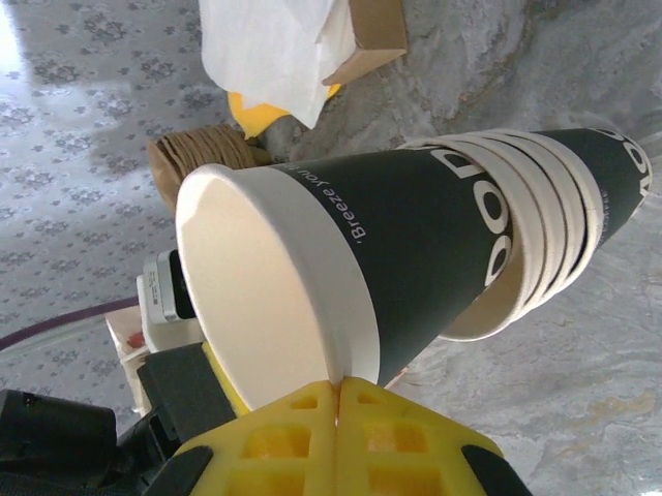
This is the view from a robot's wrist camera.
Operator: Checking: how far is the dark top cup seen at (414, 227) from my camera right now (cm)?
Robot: 11.0
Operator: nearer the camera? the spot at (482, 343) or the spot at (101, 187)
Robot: spot at (482, 343)
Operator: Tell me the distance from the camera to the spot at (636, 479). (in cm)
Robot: 29.5
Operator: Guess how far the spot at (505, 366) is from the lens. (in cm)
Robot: 36.1
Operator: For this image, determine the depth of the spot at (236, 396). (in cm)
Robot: 15.0
